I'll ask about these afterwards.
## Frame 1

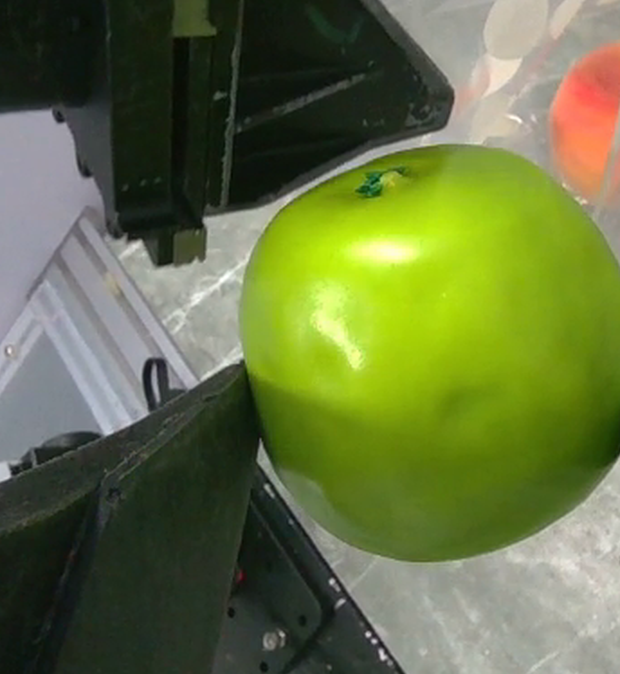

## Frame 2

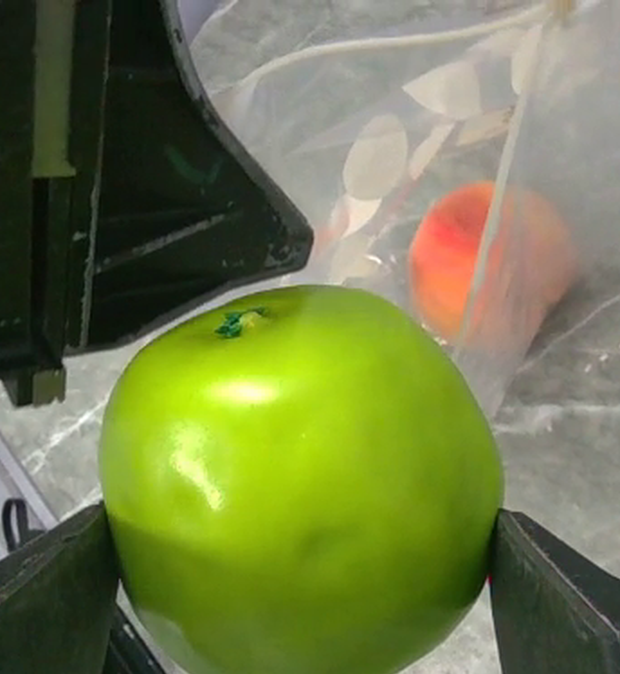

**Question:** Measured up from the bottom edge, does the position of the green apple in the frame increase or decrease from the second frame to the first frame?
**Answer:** Increase.

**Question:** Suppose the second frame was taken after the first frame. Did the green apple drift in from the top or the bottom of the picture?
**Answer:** The top.

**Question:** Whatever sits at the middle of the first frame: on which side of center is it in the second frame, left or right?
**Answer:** Left.

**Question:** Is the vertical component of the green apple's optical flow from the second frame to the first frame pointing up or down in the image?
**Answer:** Up.

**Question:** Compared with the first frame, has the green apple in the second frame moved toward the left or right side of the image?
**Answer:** Left.

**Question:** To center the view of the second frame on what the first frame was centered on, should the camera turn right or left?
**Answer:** Left.

